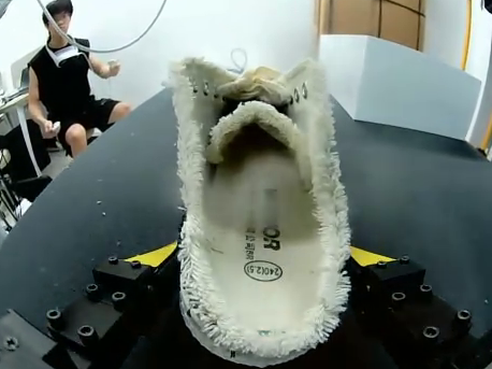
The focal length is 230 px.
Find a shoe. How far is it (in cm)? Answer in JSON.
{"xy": [265, 251], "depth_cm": 10.5}
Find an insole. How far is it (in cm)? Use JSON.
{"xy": [261, 224], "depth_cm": 12.1}
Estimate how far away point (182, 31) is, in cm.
130.3
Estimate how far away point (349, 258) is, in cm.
9.0
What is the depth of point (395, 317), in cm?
4.8
